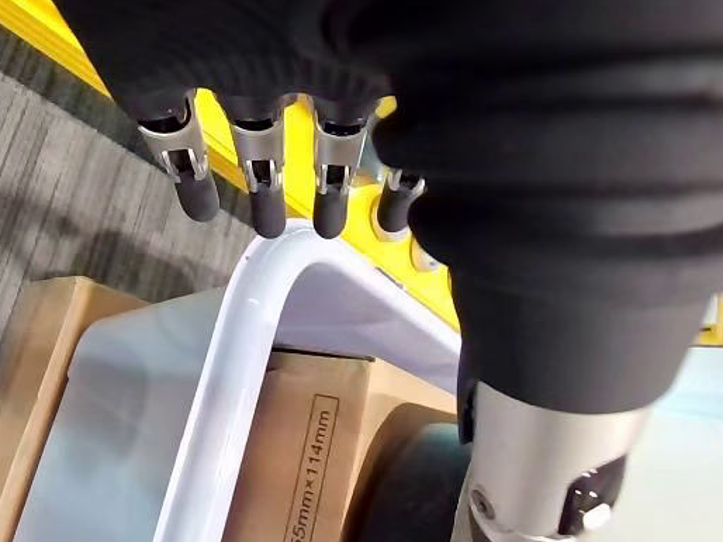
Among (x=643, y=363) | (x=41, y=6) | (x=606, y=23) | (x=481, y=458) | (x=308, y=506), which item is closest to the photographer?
(x=606, y=23)

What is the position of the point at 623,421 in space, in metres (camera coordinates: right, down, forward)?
(0.046, 0.027, 0.075)

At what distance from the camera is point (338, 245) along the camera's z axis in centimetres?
27.5

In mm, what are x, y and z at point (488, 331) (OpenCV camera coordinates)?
(22, 11, 75)

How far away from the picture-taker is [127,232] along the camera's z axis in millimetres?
633

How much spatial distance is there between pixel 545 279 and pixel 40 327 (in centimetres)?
60.8

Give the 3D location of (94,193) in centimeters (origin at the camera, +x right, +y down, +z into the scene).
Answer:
(-38.1, -11.0, 60.0)

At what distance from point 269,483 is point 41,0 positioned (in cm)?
49.3

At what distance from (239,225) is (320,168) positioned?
0.671 meters

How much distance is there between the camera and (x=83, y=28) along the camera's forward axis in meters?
0.077

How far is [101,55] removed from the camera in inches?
3.26

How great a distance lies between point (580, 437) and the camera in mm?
77

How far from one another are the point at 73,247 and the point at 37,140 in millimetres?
143

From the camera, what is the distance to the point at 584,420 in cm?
7.4

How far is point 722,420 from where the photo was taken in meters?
1.836

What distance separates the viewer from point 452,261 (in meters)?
0.071

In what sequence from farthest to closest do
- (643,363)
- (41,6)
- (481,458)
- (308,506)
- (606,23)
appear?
(41,6)
(308,506)
(481,458)
(643,363)
(606,23)

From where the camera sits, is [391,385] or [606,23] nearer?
[606,23]

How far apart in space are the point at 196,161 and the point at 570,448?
0.141 meters

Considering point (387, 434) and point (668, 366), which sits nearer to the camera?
point (668, 366)

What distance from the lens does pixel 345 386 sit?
0.699ft

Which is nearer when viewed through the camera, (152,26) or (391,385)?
(152,26)
